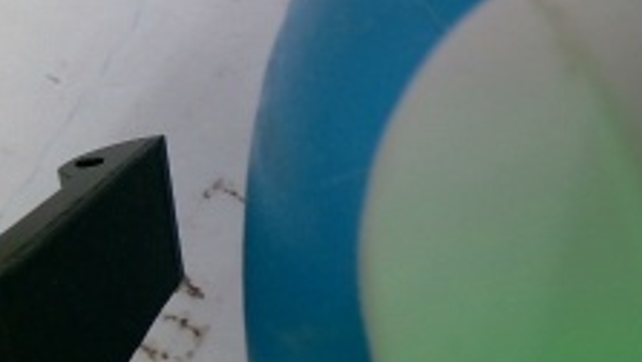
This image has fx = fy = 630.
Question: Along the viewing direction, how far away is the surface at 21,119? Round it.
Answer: The camera is 23cm from the surface at 21,119.

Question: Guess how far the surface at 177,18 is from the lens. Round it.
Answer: Looks like 23cm.

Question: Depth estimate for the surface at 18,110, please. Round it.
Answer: 23cm.

